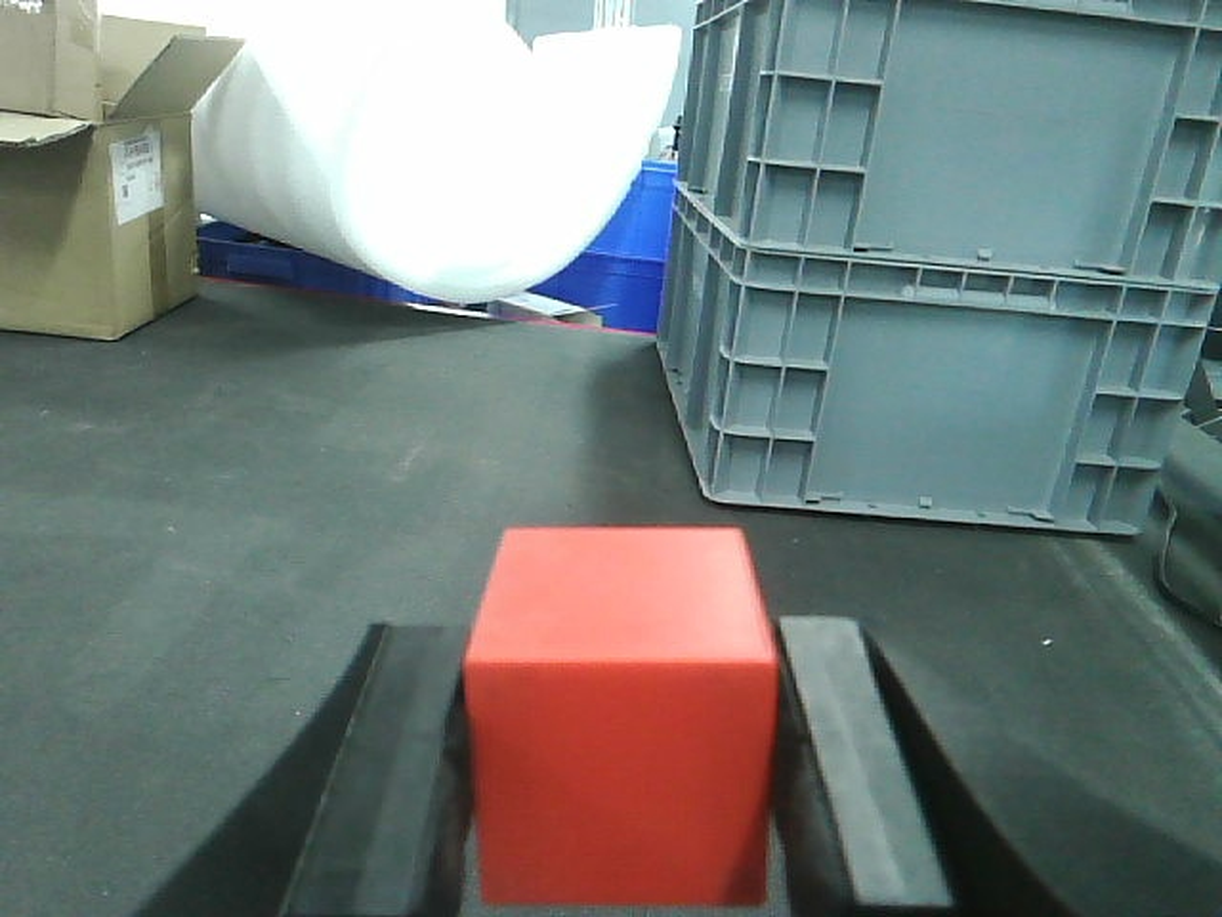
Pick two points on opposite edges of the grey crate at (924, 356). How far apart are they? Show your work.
Actual size ≈ 22.1 cm
Edges: (895, 516), (942, 266)
Apparent size = sqrt((942 - 895)^2 + (516 - 266)^2) = 254 px
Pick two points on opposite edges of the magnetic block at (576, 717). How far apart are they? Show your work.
Actual size ≈ 3.0 cm
Edges: (470, 717), (774, 717)
Apparent size = 774 - 470 = 304 px
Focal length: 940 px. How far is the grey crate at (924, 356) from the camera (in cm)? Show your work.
Distance from the camera = focal length * actual size / apparent size = 940 * 22.1 / 254 = 81.8 cm
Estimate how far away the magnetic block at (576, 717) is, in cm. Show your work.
Distance from the camera = focal length * actual size / apparent size = 940 * 3.0 / 304 = 9.3 cm
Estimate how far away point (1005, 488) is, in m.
0.837
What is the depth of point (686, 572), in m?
0.108
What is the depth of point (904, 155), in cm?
73.9
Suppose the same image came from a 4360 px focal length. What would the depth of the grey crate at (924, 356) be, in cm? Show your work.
Distance from the camera = focal length * actual size / apparent size = 4360 * 22.1 / 254 = 379.4 cm
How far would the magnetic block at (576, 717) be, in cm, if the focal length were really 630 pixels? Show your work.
Distance from the camera = focal length * actual size / apparent size = 630 * 3.0 / 304 = 6.2 cm
